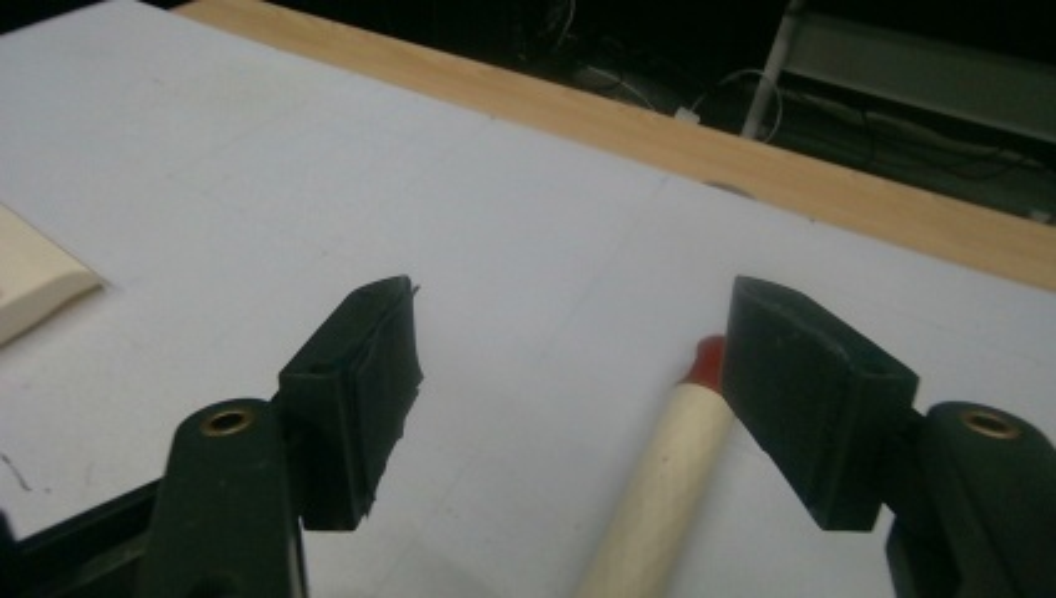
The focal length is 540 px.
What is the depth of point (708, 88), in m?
1.61
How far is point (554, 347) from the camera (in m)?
0.23
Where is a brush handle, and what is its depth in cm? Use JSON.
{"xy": [638, 549], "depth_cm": 15.4}
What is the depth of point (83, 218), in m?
0.28
